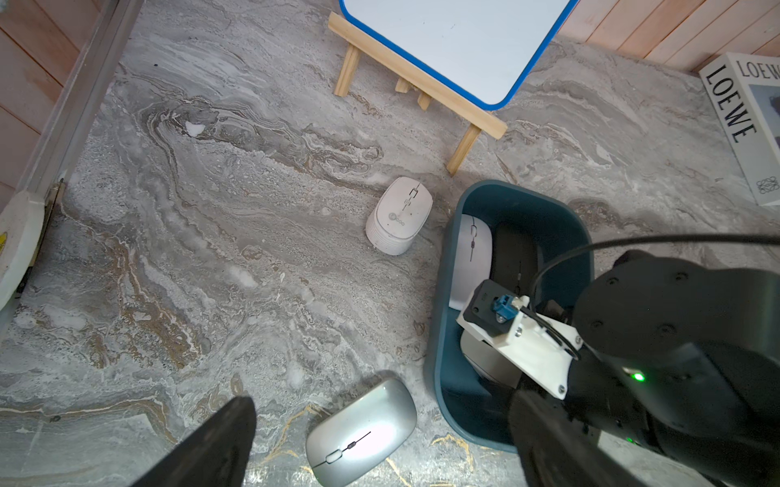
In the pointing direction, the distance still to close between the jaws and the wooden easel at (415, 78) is 0.271 meters.
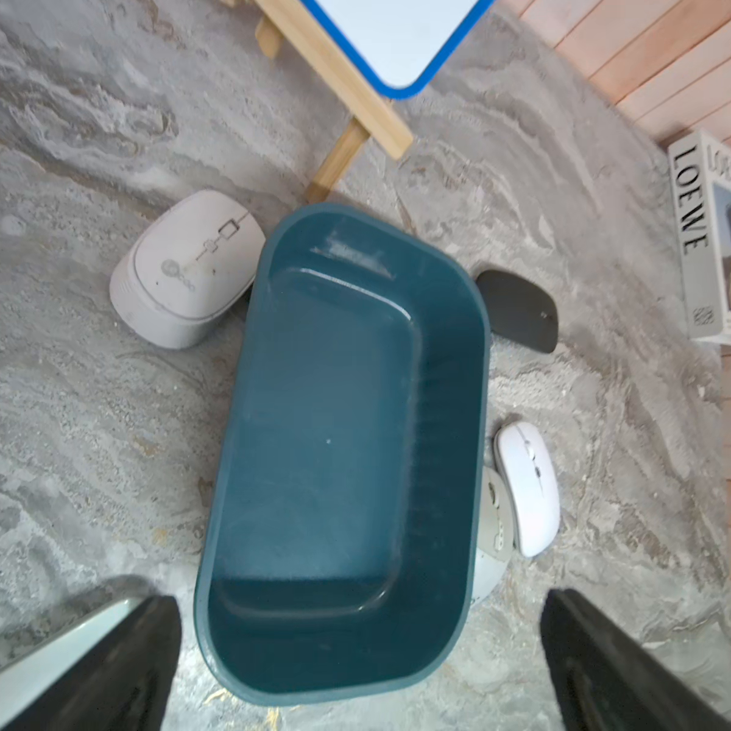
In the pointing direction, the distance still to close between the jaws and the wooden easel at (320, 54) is 0.196 meters.
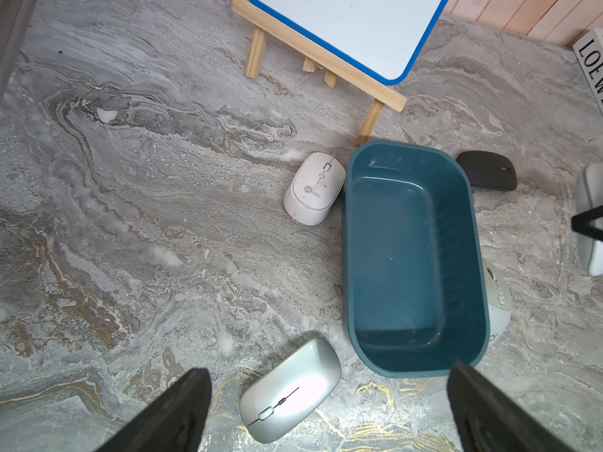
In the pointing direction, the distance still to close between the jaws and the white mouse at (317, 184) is 0.233 meters.
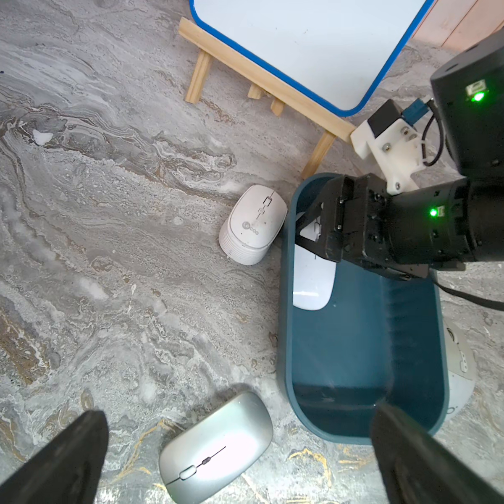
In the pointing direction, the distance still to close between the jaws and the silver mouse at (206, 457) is 0.088 meters.
